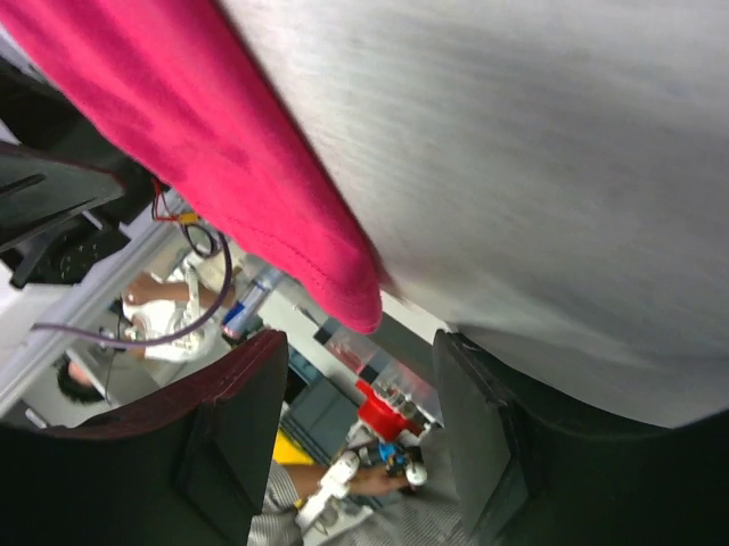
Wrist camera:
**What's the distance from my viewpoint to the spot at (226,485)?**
3.3 inches

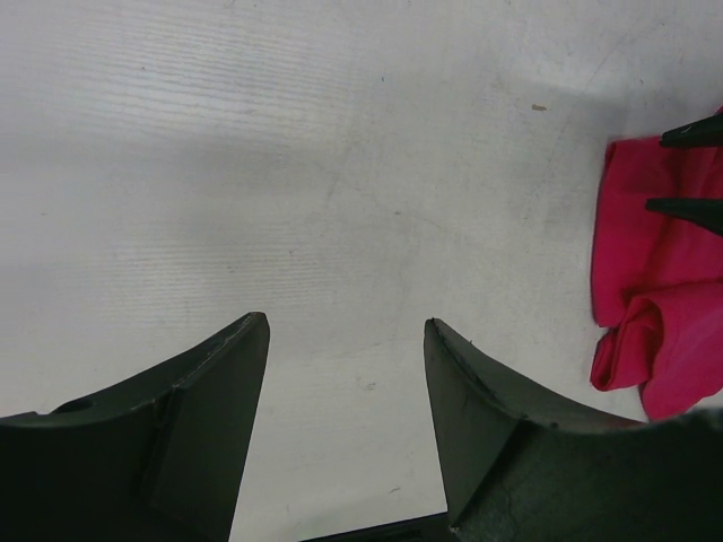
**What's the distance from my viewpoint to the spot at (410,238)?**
12.0 inches

